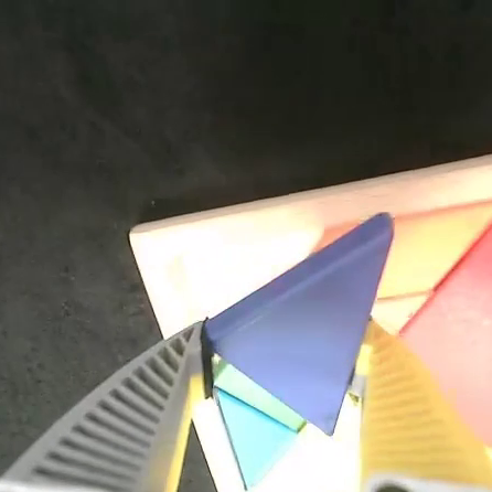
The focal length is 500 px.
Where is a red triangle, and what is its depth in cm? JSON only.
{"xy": [460, 331], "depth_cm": 15.4}
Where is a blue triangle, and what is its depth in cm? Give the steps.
Location: (259, 440)
Edges: (230, 439), (279, 423)
Span in the image = √((279 - 230)² + (439 - 423)²) = 52 px
Physical span ≈ 1.9 cm
Depth = focal length · physical span / span in the image = 500 · 1.9 / 52 = 18.3 cm
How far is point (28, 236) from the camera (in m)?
0.156
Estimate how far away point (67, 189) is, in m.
0.148
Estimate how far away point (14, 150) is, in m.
0.144
